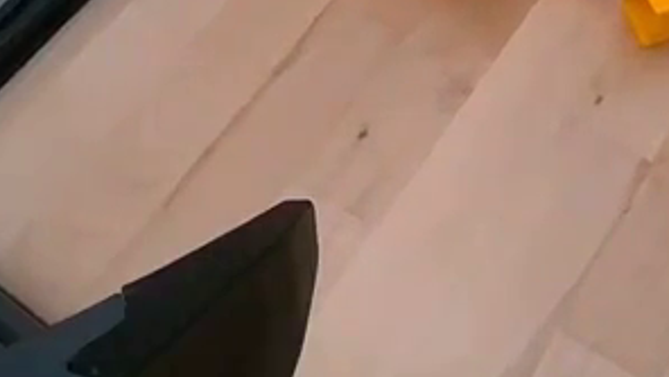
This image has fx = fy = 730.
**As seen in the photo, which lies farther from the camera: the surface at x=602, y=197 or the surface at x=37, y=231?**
The surface at x=37, y=231

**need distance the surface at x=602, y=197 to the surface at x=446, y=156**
75 mm

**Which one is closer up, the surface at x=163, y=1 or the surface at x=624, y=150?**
The surface at x=624, y=150

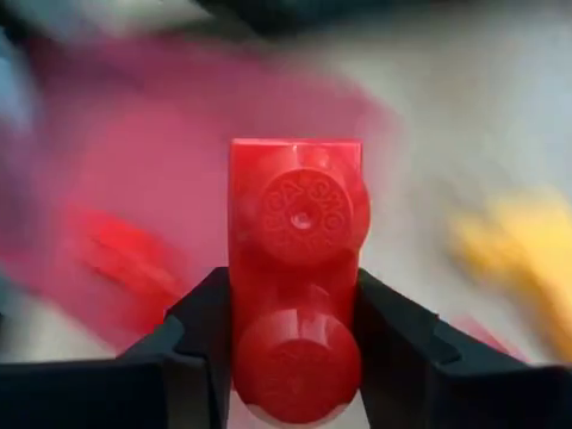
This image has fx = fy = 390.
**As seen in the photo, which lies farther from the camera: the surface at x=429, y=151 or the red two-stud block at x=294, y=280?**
The surface at x=429, y=151

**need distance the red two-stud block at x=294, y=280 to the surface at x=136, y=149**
294 mm

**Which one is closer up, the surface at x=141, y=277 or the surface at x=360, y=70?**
The surface at x=141, y=277

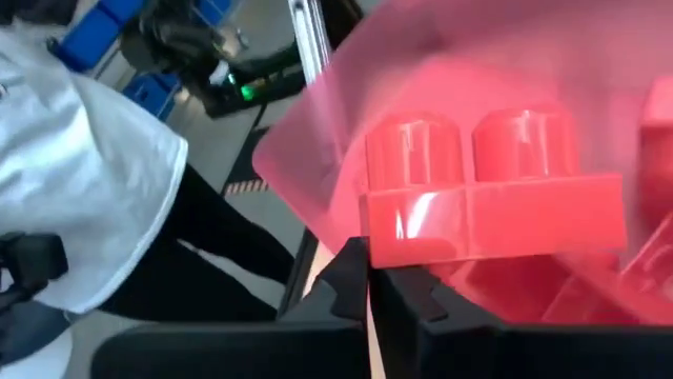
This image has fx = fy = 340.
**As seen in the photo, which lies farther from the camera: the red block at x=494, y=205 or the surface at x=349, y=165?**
The surface at x=349, y=165

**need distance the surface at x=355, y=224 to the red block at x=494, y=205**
174 mm

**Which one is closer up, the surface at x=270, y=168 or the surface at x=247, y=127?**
The surface at x=270, y=168

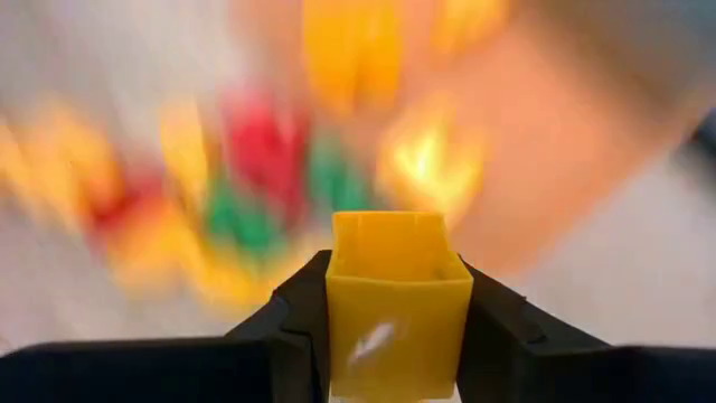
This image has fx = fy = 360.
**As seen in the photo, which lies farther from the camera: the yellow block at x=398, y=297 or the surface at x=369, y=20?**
The surface at x=369, y=20

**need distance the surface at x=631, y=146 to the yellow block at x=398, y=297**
290 mm

